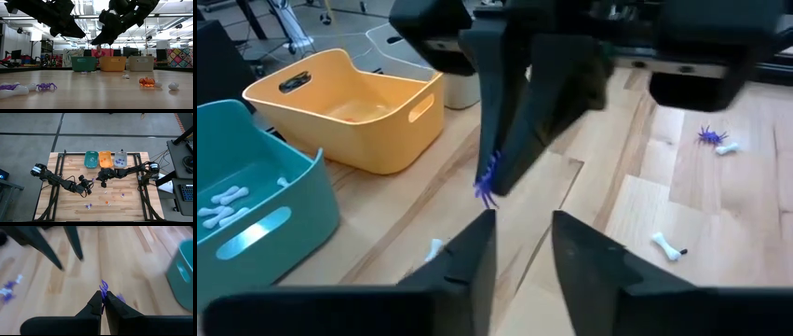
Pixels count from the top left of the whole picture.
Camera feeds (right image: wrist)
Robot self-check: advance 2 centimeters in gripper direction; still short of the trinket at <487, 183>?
Yes
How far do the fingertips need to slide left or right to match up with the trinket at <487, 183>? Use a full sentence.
The lateral shift required before the jaws line up with the trinket at <487, 183> is 1.5 centimeters left.
